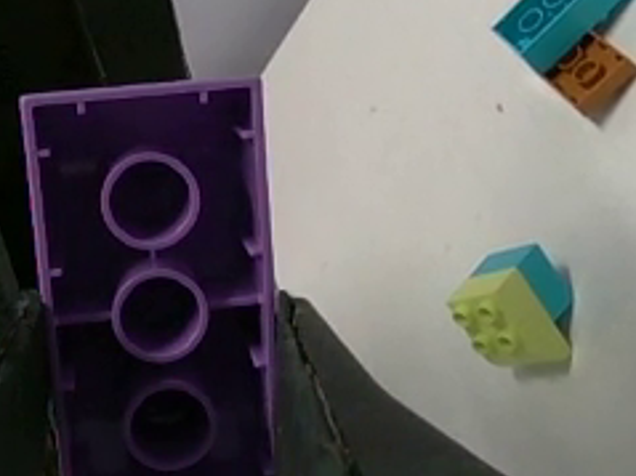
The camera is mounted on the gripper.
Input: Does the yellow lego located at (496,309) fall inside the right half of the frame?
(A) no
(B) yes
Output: B
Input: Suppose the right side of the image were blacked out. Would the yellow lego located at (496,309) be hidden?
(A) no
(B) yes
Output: B
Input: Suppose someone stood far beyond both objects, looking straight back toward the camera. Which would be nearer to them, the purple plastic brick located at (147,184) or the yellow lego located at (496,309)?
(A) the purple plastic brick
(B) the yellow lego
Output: B
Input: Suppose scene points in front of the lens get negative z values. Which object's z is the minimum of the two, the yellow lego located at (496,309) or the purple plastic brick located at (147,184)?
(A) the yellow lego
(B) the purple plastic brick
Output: A
